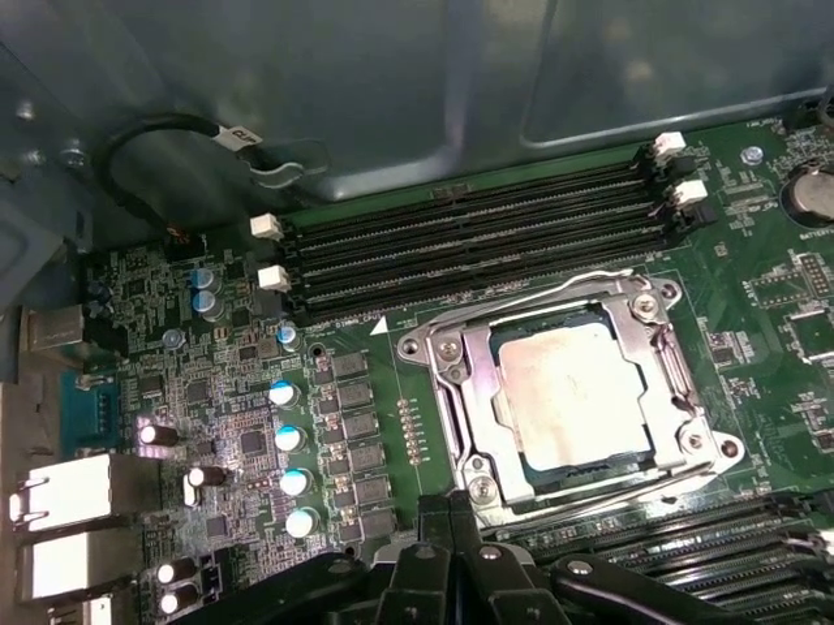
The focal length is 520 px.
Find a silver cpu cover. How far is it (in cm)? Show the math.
Location: (563, 383)
Edge pixels: (446, 435), (687, 369)
Size in the image = √((687 - 446)² + (435 - 369)²) = 250 px
Physical size ≈ 8.3 cm
Depth = focal length · physical size / size in the image = 520 · 8.3 / 250 = 17.3 cm
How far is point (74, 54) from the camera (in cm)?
12.0
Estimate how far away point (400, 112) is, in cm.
16.6
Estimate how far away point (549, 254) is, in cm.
18.7
